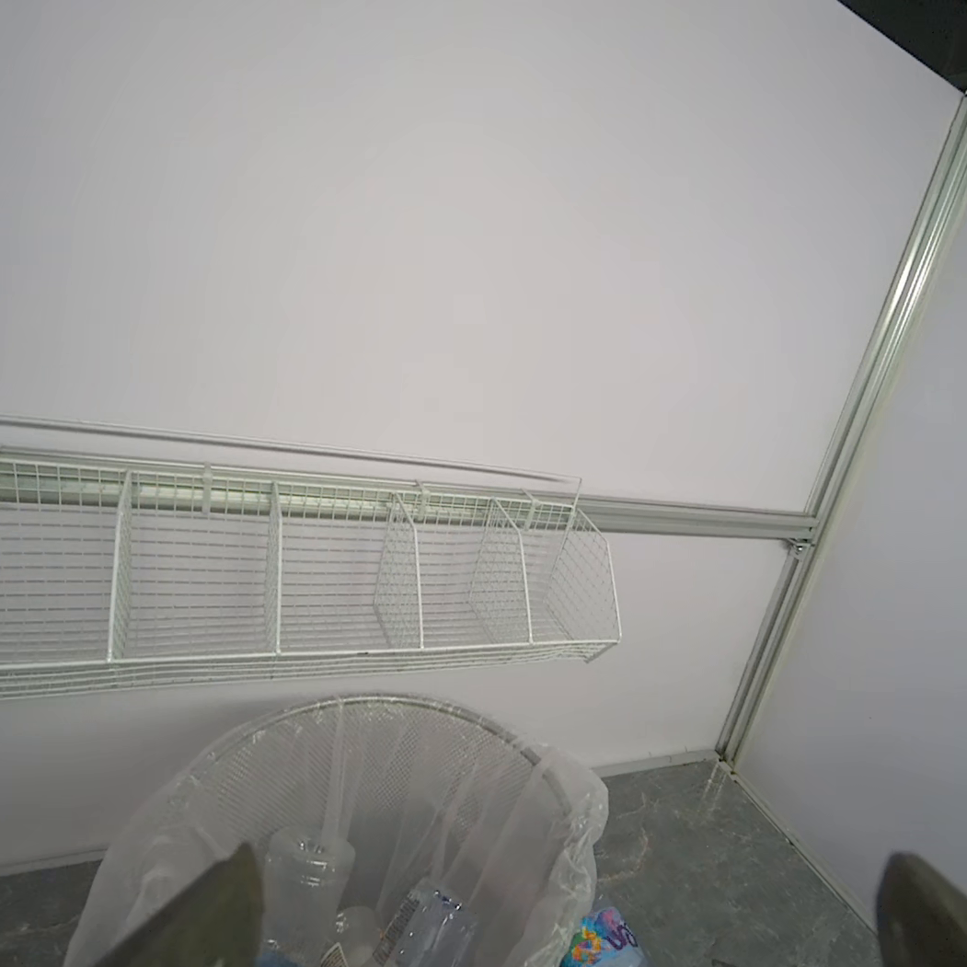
gripper advance to level with the bin @ 401,710 (centimeters) = 33.8
the bin @ 401,710 left or right of hand = left
